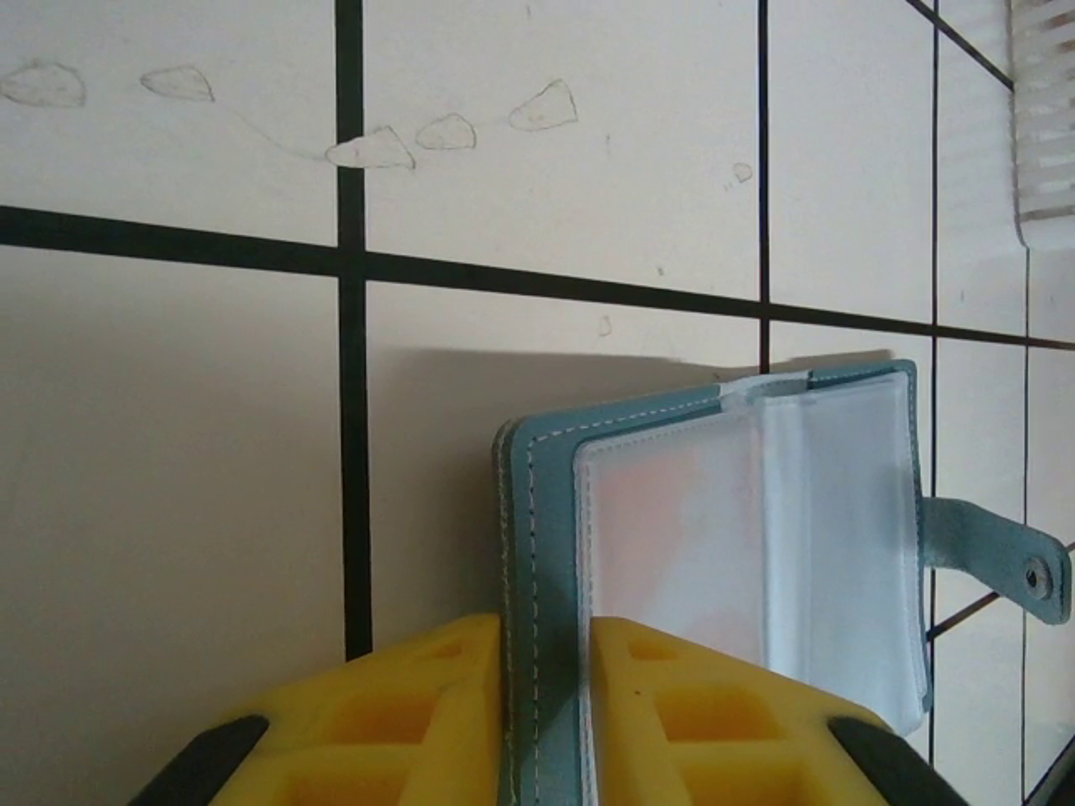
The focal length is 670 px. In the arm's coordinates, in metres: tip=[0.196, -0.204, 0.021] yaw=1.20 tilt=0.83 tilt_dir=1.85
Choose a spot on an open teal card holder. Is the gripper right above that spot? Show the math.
Open teal card holder: at (739, 521)
Going straight down, the gripper lands at: (544, 648)
Error right in the picture ≈ 0.049 m
Error up in the picture ≈ 0.013 m
Picture right, in the arm's axes = (cos(yaw), sin(yaw)) = (cos(1.20), sin(1.20)) = (0.362, 0.932)
Picture up, in the arm's axes = (-sin(yaw), cos(yaw)) = (-0.932, 0.362)
Move = error right · picture right + error up · picture up = 0.049 · (0.362, 0.932) + 0.013 · (-0.932, 0.362) = (0.006, 0.050) m
Goal = tip + move = (0.196, -0.204) + (0.006, 0.050) = (0.202, -0.154) m
Length of the move = √(0.006² + 0.050²) = 0.050 m
Lined up (within 0.02 m)? 0.050 ≥ 0.02, so no
